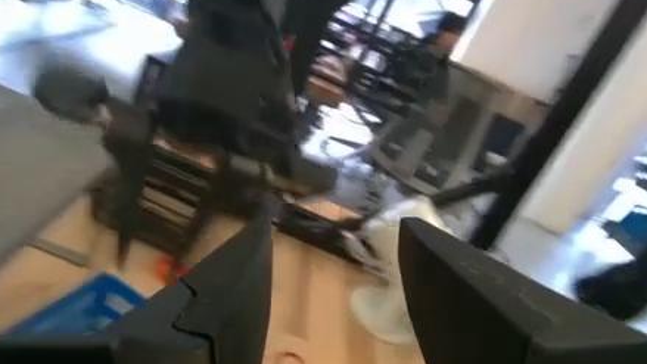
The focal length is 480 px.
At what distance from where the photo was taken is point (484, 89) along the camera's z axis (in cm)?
265.3

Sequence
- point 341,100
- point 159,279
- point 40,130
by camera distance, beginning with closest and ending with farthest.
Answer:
1. point 40,130
2. point 159,279
3. point 341,100

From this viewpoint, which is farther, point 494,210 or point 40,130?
point 494,210

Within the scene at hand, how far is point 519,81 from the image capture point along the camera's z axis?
13.420 feet

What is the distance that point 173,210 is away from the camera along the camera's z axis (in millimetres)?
662

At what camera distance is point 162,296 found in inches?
2.68

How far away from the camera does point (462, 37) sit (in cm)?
400.4

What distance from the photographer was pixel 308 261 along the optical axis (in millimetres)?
718

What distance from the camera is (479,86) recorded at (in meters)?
2.644

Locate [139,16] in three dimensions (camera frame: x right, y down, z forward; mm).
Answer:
(-1703, -1522, 4231)

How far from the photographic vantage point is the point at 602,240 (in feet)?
14.488

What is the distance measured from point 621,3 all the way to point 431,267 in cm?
69.1

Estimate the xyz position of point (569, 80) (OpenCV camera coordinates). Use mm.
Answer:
(336, -140, 661)

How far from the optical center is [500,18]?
3.926 m

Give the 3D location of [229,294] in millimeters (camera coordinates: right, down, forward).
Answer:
(-14, 16, 69)

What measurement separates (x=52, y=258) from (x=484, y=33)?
4.043m

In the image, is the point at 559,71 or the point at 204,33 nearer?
the point at 204,33

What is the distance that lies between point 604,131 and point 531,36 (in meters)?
1.054

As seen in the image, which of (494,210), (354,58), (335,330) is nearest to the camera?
(335,330)

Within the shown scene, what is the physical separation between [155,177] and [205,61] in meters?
0.445

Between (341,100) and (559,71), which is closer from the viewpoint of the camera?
(341,100)

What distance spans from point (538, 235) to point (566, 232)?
1.724 feet

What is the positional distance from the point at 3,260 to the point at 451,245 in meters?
0.276
